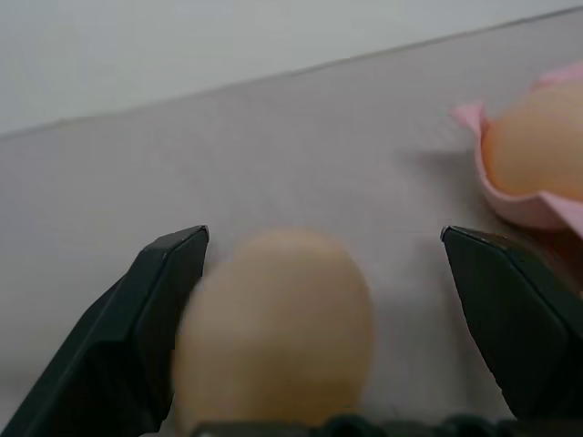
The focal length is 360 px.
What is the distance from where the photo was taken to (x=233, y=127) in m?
0.145

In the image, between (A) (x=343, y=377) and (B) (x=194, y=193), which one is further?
(B) (x=194, y=193)

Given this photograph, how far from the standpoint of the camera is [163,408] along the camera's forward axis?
0.225 ft

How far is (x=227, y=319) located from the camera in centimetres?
6.8

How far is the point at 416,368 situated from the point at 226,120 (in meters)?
0.114

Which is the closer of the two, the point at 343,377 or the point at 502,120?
the point at 343,377

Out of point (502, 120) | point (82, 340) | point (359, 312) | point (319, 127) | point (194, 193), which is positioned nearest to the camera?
point (82, 340)

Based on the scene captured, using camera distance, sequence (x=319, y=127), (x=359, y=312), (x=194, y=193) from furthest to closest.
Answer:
(x=319, y=127) > (x=194, y=193) > (x=359, y=312)

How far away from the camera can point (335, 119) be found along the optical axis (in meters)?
0.150

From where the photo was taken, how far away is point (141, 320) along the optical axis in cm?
6.2

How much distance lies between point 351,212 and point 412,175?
30mm

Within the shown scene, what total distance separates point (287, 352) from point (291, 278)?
15 mm

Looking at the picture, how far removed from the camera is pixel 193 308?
73 millimetres

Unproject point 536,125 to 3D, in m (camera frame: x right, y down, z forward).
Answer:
(0.064, -0.025, 0.092)

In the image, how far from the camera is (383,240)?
113 millimetres

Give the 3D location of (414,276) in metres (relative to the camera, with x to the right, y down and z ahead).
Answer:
(0.036, 0.016, 0.105)

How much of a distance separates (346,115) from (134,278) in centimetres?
11.4

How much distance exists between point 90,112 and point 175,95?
0.035 m

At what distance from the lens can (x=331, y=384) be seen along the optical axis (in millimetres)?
72

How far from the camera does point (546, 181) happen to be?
0.299 ft

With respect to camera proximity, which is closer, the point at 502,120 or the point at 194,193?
the point at 502,120
